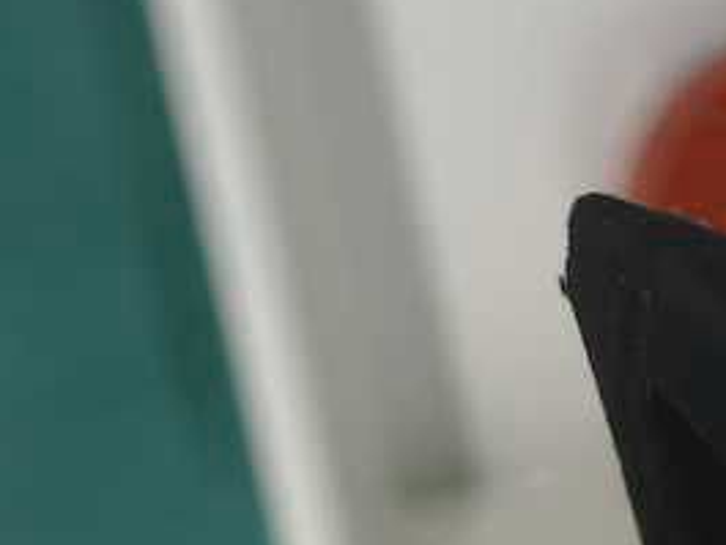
For the surface at column 256, row 277 versus the surface at column 543, row 135, closer to the camera is the surface at column 256, row 277.
In this image, the depth of the surface at column 656, row 121 is roughly 339 mm.
Taking depth into account, the surface at column 256, row 277 and the surface at column 409, row 477 are 71 mm apart.
The image puts the surface at column 226, row 69 at a depth of 291 mm.
